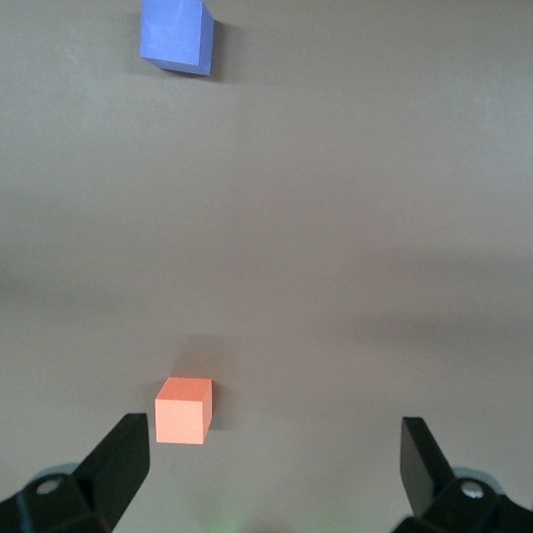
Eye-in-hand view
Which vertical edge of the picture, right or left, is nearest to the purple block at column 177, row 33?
Left
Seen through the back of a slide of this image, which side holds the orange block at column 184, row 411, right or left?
Right
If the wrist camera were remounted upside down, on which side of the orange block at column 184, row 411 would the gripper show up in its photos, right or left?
Left
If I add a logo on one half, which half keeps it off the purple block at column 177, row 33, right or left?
Right
